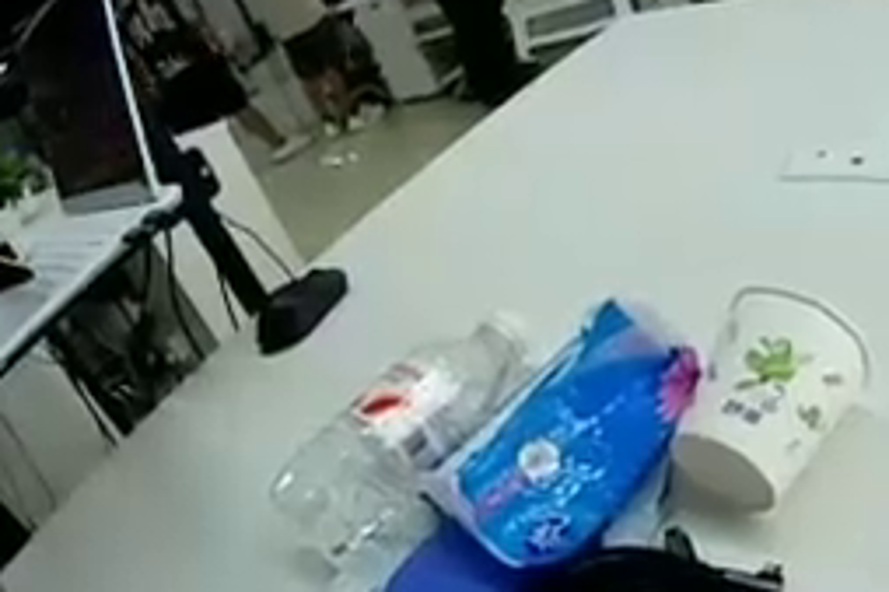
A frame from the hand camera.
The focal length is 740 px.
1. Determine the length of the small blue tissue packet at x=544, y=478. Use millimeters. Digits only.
132
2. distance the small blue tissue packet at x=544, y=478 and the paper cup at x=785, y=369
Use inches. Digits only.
4.7
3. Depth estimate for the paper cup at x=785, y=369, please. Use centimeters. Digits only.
29.5
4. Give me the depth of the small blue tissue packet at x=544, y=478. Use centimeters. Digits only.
33.5
